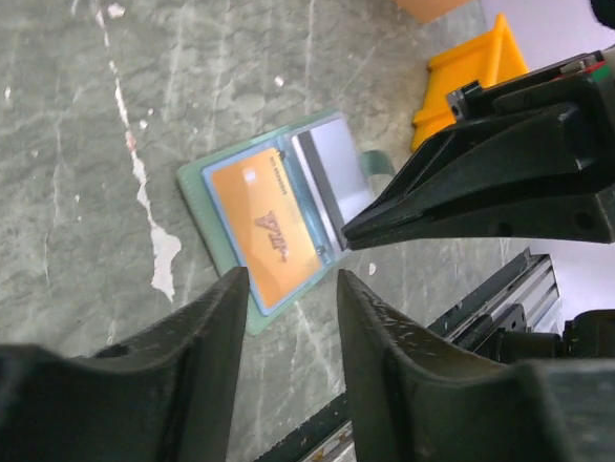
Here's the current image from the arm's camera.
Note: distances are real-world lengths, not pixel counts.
As the crow flies, the point at (327, 337) to the point at (394, 14) is 33.3 centimeters.
From the point at (578, 62) to the point at (174, 424) it is 17.0 centimeters.
The camera's distance to the point at (410, 210) comes out to 20.0 centimeters.
